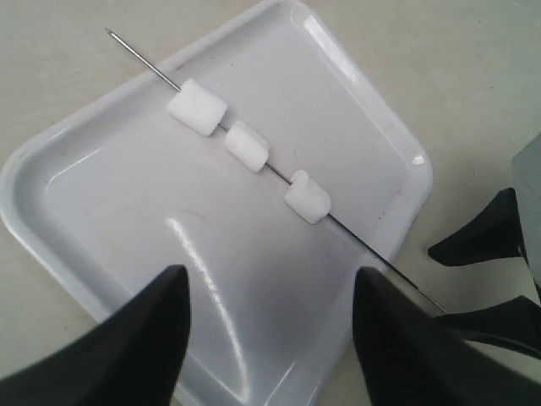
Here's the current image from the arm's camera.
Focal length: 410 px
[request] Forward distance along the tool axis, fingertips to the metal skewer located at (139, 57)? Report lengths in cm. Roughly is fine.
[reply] 16 centimetres
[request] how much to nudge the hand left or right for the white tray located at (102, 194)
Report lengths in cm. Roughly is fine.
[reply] Left by 9 centimetres
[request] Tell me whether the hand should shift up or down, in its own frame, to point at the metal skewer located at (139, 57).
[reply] Up
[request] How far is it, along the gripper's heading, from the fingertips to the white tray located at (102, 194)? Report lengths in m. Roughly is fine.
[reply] 0.10 metres
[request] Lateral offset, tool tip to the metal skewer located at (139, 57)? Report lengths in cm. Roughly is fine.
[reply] Left by 8 centimetres
